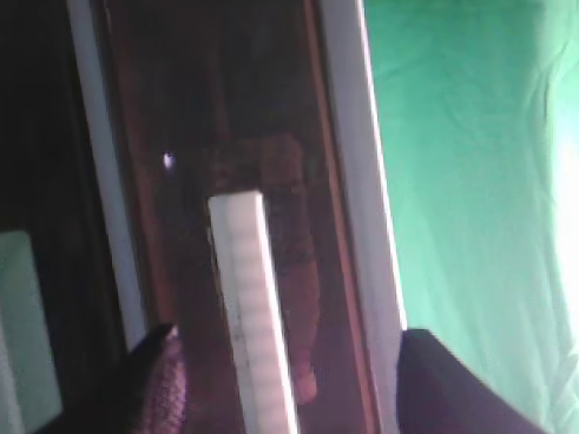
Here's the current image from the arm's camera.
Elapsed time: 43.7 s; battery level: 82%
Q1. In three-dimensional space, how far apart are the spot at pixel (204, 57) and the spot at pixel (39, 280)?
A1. 10.6 cm

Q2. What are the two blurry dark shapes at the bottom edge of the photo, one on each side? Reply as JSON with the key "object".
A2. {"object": "gripper fingers"}

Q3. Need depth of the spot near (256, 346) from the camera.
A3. 19.4 cm

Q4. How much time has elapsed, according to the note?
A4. 43.7 seconds

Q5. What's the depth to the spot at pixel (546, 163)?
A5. 42.6 cm

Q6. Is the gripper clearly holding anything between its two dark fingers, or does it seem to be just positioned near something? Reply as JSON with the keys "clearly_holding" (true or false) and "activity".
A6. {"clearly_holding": false, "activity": "positioned near a long white bar-like object"}

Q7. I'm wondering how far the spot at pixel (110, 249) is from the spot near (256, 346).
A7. 7.2 cm

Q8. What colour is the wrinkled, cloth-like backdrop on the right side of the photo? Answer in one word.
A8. Green

